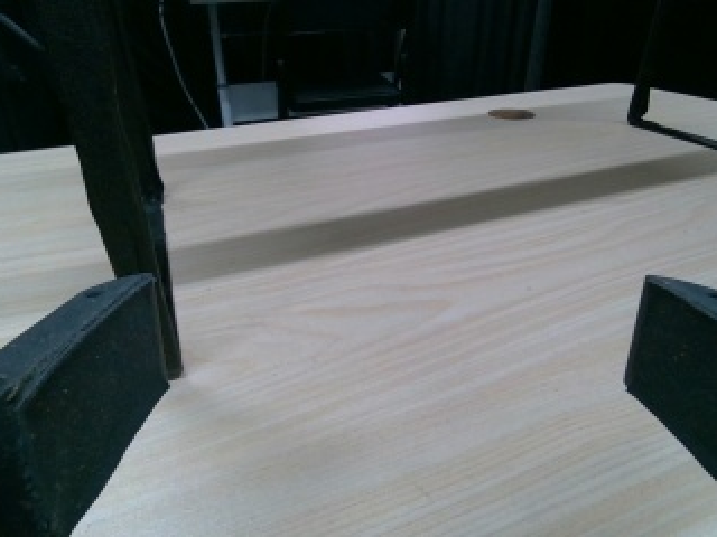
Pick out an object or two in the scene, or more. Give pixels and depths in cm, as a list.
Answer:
- black shelf leg (117, 168): 13.8 cm

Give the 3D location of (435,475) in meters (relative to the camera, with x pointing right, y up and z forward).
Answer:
(0.024, -0.064, 0.150)

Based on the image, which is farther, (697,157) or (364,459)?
(697,157)

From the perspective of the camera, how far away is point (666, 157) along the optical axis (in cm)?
39.9

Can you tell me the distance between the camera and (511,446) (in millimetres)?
158

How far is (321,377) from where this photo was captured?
0.187 meters

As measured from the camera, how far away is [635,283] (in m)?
0.240

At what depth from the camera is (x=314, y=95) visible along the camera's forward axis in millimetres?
1675

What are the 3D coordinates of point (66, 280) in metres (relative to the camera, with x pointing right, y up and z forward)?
(-0.152, -0.006, 0.248)

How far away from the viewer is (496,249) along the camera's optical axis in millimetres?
271

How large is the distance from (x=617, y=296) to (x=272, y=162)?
0.281 metres

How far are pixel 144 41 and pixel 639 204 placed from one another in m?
2.072

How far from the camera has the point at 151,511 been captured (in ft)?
0.459

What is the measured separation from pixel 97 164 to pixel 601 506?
6.86 inches

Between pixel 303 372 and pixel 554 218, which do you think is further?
pixel 554 218

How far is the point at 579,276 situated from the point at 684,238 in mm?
86

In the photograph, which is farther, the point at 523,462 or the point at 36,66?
the point at 36,66

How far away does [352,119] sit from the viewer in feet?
1.711
